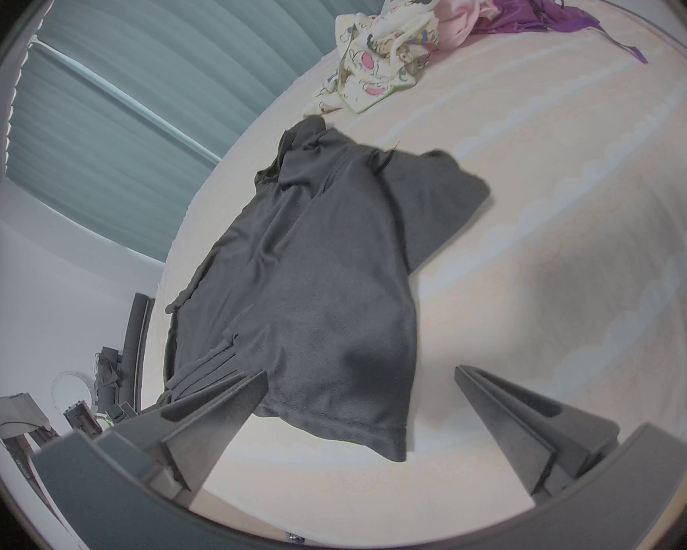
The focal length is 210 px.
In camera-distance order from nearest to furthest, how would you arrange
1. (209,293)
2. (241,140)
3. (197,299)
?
(209,293) → (197,299) → (241,140)

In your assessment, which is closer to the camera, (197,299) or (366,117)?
(366,117)

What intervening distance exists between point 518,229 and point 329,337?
5.15 inches

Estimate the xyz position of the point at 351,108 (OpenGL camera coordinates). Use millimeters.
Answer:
(9, 234, -240)

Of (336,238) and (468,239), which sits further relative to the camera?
(336,238)

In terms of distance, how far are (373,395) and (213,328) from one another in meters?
0.24

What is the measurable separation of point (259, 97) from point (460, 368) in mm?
1687

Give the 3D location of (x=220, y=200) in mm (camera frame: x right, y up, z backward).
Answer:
(-357, 213, -526)

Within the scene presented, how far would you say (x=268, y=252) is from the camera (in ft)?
0.71

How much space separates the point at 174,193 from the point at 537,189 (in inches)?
86.80

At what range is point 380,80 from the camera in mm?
207

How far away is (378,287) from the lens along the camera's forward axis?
0.404ft

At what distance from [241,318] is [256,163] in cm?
39.8

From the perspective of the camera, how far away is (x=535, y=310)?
2.91 inches

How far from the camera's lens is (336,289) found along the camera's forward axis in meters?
0.14

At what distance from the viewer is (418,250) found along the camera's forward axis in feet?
0.38

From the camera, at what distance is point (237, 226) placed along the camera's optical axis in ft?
1.02

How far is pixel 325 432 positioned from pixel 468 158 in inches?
8.34

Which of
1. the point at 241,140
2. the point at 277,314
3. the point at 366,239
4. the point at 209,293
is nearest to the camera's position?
the point at 366,239

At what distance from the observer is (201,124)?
3.539ft

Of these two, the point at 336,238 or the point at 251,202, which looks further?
the point at 251,202

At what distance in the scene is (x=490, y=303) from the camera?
0.09 m

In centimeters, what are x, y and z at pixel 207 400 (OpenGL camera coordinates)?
(-4.9, -4.5, -5.9)
